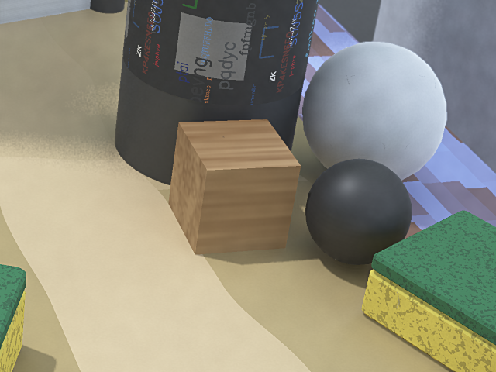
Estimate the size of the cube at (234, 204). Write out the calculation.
Real span ≈ 5.1 cm
Edges: (232, 121), (236, 251)
Span in the image = sqrt((236 - 232)^2 + (251 - 121)^2) = 130 px
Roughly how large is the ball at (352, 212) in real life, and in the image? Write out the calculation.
Real span ≈ 3.9 cm
Edges: (314, 241), (399, 178)
Span in the image = sqrt((399 - 314)^2 + (241 - 178)^2) = 106 px
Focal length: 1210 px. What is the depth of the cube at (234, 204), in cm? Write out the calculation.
Distance from the camera = focal length * real span / span in the image = 1210 * 5.1 / 130 = 47.5 cm
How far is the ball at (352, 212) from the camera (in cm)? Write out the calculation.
Distance from the camera = focal length * real span / span in the image = 1210 * 3.9 / 106 = 44.5 cm
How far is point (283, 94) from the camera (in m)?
0.483
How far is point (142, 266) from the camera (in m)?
0.439
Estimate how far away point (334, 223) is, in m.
0.438
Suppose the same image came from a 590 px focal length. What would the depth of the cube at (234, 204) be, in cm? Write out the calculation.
Distance from the camera = focal length * real span / span in the image = 590 * 5.1 / 130 = 23.1 cm
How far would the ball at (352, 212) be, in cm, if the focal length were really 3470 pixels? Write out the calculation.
Distance from the camera = focal length * real span / span in the image = 3470 * 3.9 / 106 = 127.7 cm
